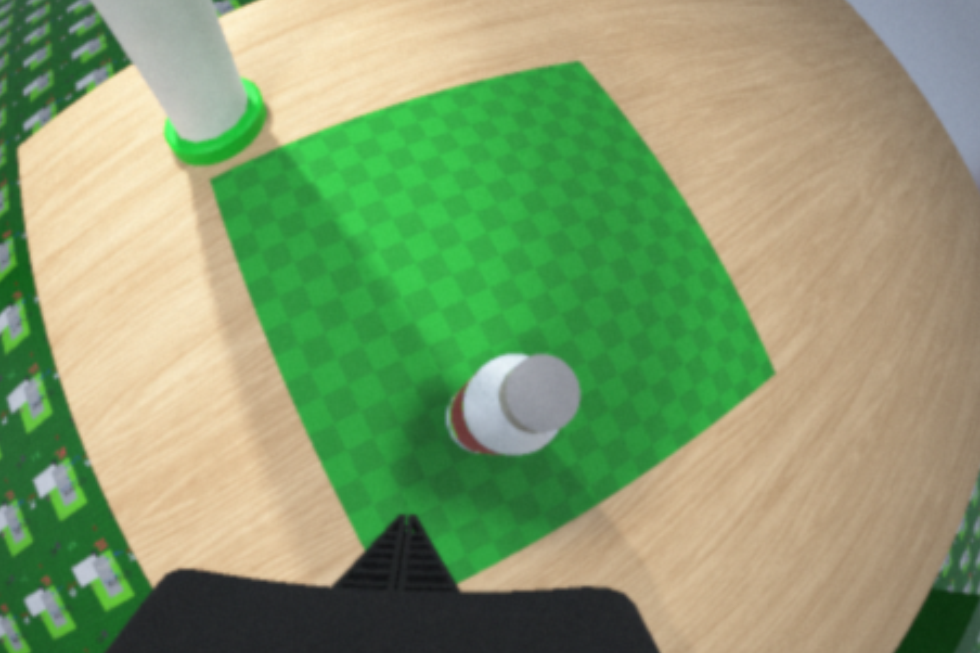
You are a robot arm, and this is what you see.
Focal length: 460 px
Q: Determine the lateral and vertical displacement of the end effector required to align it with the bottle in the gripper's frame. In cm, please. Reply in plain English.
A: I'd say 4.3 centimetres right and 4.1 centimetres up.
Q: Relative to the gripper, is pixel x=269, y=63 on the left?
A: Yes.
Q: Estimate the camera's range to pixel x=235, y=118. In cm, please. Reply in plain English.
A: About 30.1 centimetres from the camera.
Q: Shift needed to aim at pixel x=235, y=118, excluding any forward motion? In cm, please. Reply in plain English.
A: I'd say 14.9 centimetres left and 21.4 centimetres up.
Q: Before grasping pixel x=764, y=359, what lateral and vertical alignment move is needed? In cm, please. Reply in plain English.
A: Needs 29.7 centimetres right and 2.3 centimetres up to point at pixel x=764, y=359.
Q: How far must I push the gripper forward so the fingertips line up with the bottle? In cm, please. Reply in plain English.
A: Approximately 1.8 centimetres.
